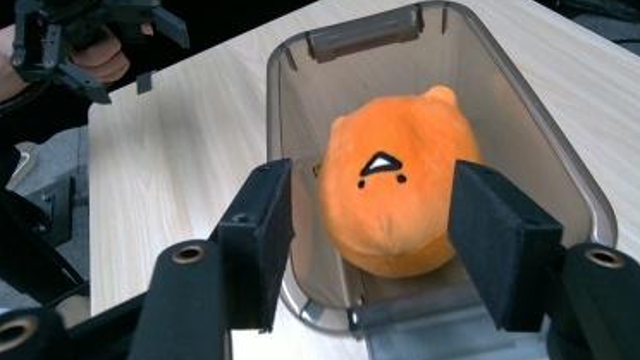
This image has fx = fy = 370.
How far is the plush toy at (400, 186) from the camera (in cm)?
26.4
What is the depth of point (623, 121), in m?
0.349
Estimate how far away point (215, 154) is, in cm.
42.9
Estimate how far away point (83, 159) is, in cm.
151.6
